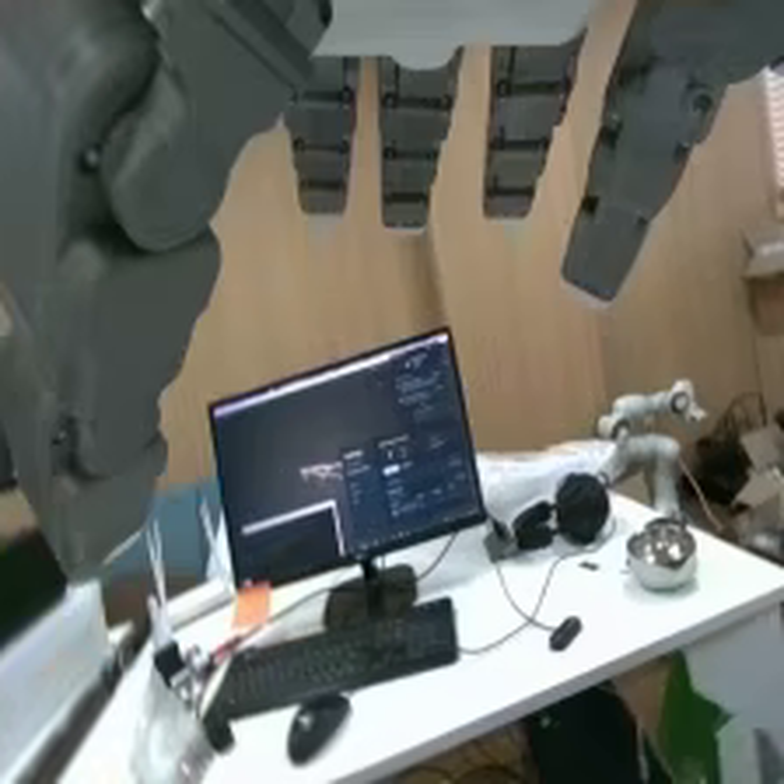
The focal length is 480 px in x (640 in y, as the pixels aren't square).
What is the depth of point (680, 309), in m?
3.016
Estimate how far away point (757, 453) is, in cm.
240.2
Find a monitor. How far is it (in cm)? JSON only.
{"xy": [362, 460], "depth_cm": 102.9}
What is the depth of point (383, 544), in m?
1.017
